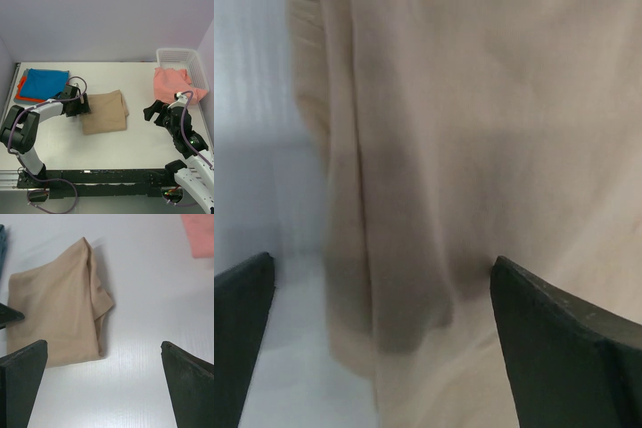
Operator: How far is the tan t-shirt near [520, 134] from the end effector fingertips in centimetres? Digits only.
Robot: 7.2
